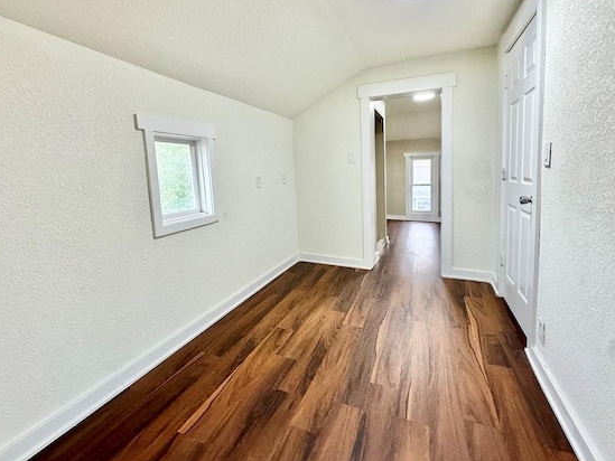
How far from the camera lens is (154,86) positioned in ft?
5.82

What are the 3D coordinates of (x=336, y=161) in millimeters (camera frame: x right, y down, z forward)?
(308, -727, 3306)

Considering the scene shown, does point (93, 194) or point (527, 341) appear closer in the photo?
point (93, 194)

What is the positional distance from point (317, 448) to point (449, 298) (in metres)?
1.77

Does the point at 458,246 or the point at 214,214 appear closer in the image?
the point at 214,214

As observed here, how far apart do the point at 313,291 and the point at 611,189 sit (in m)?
2.17

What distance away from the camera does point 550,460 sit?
3.84 feet

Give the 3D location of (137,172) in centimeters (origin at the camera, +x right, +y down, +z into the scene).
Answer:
(-91, -31, 169)

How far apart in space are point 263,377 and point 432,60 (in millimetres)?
2890

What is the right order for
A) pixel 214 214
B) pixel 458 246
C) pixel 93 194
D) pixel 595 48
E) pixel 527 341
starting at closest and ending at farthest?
pixel 595 48 → pixel 93 194 → pixel 527 341 → pixel 214 214 → pixel 458 246

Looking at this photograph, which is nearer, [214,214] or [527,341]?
[527,341]

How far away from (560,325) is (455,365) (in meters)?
0.58

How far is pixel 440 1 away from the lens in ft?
6.39

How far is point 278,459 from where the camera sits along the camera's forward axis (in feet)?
4.07

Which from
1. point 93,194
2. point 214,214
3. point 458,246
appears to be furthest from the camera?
point 458,246

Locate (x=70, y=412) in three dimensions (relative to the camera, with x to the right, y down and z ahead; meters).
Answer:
(-1.05, 0.81, 1.42)

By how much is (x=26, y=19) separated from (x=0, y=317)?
113 centimetres

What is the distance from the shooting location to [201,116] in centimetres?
214

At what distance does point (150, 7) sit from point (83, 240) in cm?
110

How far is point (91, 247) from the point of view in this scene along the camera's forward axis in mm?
1485

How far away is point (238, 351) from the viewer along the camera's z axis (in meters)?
1.96

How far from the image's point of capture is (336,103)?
3189mm

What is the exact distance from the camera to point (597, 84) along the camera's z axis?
41.8 inches
